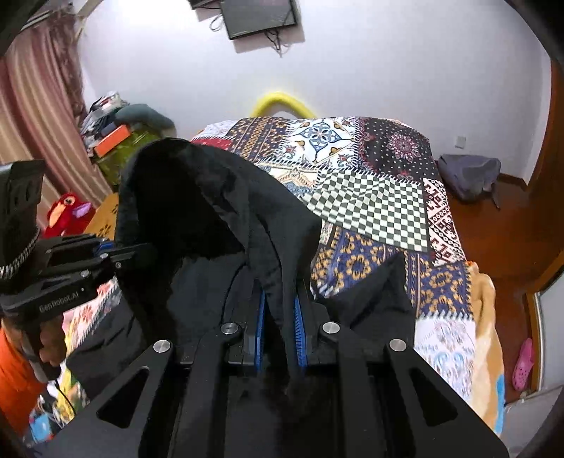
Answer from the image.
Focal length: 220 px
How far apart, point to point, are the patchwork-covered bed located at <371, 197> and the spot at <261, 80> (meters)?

1.095m

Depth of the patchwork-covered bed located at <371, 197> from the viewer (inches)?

16.5in

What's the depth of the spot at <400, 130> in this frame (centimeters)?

50.4cm

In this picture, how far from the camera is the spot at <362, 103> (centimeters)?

104.0cm

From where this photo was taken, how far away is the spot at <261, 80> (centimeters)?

106.9cm

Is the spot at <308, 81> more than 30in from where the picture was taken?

yes

